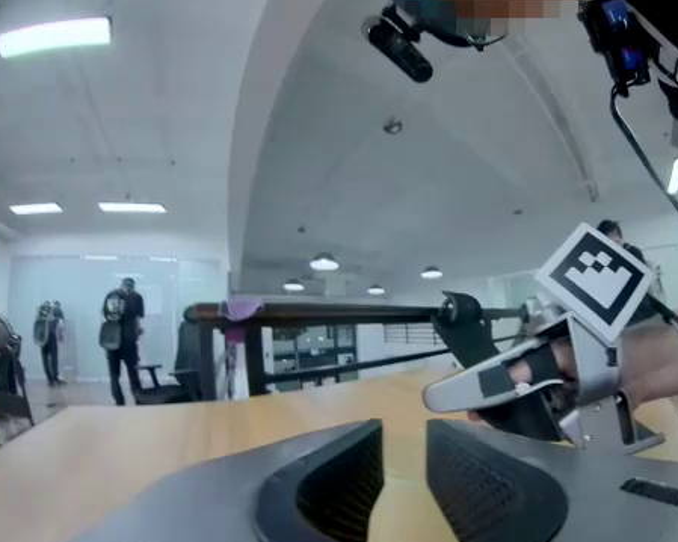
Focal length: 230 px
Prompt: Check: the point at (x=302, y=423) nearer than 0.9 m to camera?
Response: Yes.

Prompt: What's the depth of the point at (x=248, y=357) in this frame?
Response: Roughly 0.719 m.

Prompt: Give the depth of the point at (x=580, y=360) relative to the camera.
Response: Roughly 0.084 m.

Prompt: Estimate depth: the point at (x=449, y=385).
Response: Roughly 0.138 m.

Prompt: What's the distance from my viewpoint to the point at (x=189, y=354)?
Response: Roughly 1.828 m.

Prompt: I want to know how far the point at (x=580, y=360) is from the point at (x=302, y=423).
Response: Roughly 0.443 m.

